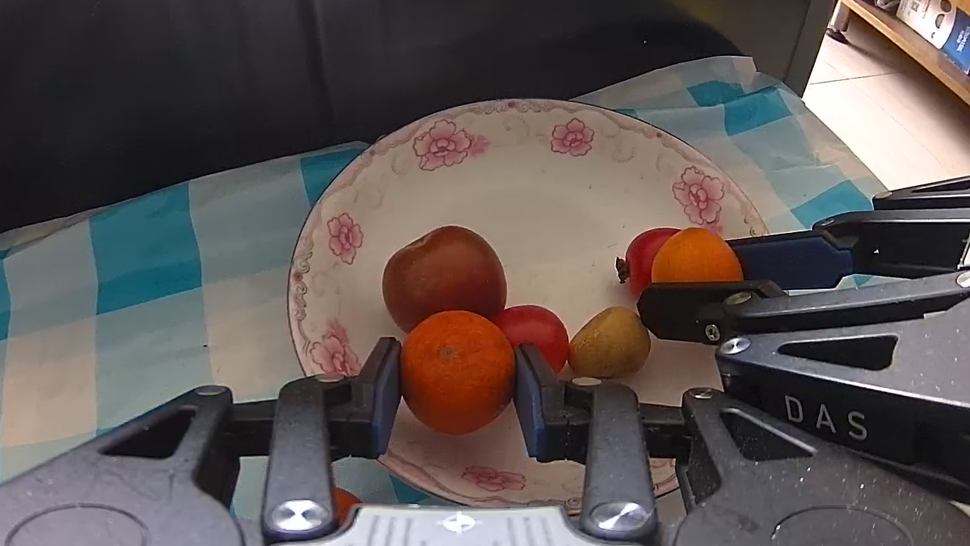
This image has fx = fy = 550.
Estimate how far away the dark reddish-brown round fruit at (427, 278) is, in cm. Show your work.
True size ≈ 4.0 cm
Edge pixels: (382, 286), (501, 266)
Size in pixels = √((501 - 382)² + (286 - 266)²) = 121 px
Depth = focal length × true size / size in pixels = 550 × 4.0 / 121 = 18.2 cm
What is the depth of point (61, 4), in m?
0.160
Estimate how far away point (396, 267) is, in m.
0.180
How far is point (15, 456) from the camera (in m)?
0.157
